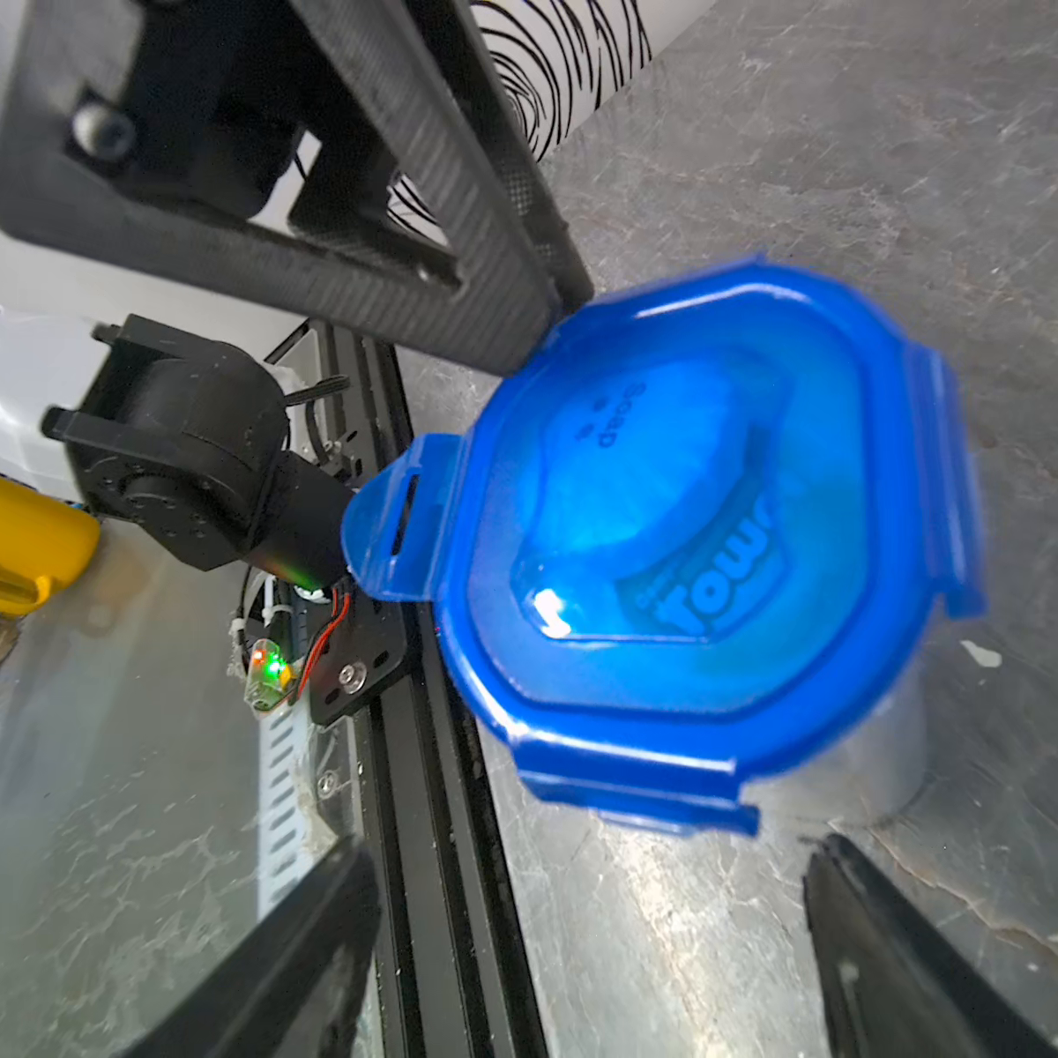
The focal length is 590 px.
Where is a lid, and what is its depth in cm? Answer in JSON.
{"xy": [685, 541], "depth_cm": 8.9}
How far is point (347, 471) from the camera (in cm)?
39.9
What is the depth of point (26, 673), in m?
0.551
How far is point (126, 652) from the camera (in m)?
0.469
